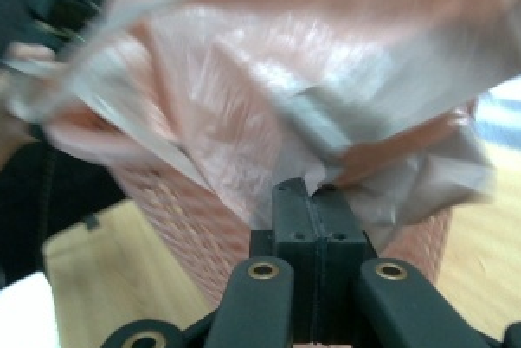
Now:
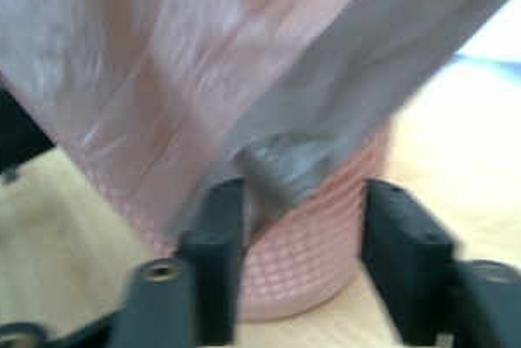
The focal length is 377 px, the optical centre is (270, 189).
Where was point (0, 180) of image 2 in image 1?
[83, 226]
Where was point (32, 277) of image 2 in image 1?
[109, 322]
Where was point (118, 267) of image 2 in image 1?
[185, 320]
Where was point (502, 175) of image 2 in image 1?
out of view
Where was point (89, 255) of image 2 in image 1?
[159, 305]
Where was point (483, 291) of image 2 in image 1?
on the gripper
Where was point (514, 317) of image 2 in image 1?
on the gripper
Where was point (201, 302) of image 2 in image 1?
on the gripper
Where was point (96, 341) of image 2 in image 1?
on the gripper
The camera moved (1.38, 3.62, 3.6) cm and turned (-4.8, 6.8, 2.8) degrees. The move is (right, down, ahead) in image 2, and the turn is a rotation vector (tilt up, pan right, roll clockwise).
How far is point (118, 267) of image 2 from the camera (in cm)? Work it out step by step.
Same point in image 1: (185, 320)
Lens distortion: small
With the camera's turn undone = (185, 320) rotated by (4.8, -6.8, -2.8) degrees = (145, 294)
Parallax in x = 145 - 118 = 27 px
Pixels from centre = 145 - 270 = -125 px
Depth = (focal length * move right - pixels from centre * move ahead) / parallax = (377 * 1.38 - (-125) * 3.6) / 27 = (520.26 - (-450)) / 27 = 970.26 / 27 = 35.9 cm
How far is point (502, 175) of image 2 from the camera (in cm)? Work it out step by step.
Same point in image 1: out of view, so can't triangulate
Depth by eye: about 35.0 cm
